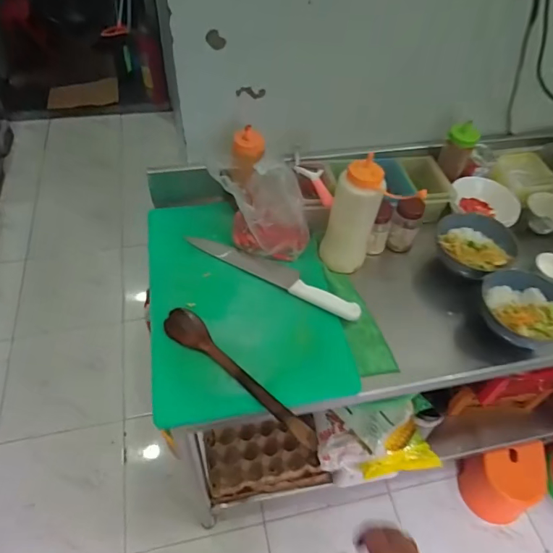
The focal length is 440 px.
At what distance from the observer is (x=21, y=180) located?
1913 mm

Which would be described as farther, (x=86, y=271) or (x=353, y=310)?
(x=86, y=271)

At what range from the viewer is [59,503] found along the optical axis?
50.63 inches

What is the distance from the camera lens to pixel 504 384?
1.147 m

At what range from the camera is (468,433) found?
1233 mm

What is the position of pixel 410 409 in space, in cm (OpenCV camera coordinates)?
(30.9, 30.8, 102.4)

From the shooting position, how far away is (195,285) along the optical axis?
0.814 metres

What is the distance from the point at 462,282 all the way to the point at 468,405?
502 mm

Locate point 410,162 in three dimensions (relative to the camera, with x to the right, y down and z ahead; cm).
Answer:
(30.0, -25.5, 98.7)

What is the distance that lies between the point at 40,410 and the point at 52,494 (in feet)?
0.877

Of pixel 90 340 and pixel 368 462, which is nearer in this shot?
pixel 368 462

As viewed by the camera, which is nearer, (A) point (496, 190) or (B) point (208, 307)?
(B) point (208, 307)

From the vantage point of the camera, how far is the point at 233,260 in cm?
85.0

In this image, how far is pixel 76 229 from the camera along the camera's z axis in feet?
6.575

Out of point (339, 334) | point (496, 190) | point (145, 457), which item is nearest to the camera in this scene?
point (339, 334)

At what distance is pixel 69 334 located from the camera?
161.1 cm

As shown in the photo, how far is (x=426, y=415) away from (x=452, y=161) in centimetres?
59.4

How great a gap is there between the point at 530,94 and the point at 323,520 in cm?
124.3

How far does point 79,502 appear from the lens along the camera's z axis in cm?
129.4

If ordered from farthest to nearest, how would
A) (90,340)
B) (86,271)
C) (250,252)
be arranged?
(86,271), (90,340), (250,252)

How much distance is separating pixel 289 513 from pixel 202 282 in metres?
0.866

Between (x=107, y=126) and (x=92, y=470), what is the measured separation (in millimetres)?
1523

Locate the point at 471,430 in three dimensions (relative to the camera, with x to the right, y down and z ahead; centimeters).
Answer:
(54.1, 42.7, 122.7)
